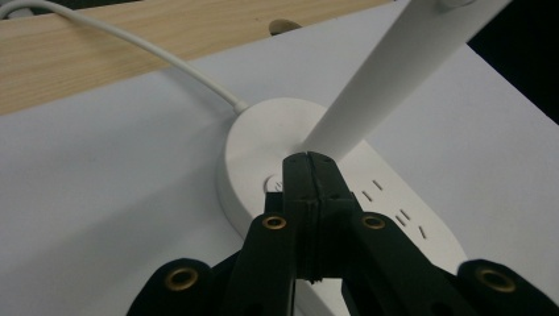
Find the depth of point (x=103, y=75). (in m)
0.211

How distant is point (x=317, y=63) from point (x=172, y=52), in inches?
5.1

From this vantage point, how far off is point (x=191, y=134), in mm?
187

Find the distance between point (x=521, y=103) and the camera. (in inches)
14.6

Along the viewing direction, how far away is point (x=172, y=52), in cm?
24.5

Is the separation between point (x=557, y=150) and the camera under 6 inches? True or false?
false

